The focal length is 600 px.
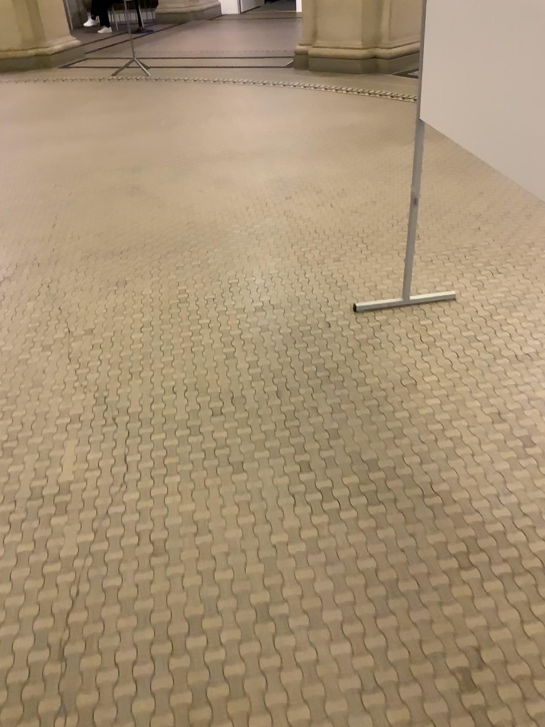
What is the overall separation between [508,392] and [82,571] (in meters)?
1.41

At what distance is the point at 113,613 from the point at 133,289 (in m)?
1.62

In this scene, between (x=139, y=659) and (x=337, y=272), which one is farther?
(x=337, y=272)

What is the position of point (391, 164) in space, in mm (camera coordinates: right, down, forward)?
(804, -1274, 4020)

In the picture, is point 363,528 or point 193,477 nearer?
point 363,528

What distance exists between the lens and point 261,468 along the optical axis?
1.78 meters

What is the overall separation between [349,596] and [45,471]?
0.99m

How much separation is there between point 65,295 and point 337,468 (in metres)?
1.62

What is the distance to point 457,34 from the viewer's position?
168 cm

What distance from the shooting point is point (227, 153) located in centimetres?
439

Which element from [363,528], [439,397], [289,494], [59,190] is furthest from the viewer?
[59,190]

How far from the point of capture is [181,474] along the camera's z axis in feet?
5.86

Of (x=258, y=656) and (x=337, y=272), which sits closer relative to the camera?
(x=258, y=656)

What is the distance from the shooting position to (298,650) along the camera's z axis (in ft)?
4.34

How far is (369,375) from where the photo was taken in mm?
2121

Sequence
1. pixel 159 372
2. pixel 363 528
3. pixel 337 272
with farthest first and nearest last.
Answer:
pixel 337 272 > pixel 159 372 > pixel 363 528

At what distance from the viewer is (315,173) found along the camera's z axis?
393 cm

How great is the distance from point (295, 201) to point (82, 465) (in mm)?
2218

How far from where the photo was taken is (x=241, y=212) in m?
3.43

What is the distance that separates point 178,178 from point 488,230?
202 centimetres

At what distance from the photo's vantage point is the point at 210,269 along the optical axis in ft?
9.43

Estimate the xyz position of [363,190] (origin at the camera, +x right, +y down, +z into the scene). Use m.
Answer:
(0.56, -1.00, 3.64)

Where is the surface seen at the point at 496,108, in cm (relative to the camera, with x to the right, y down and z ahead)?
(57, -62, 152)
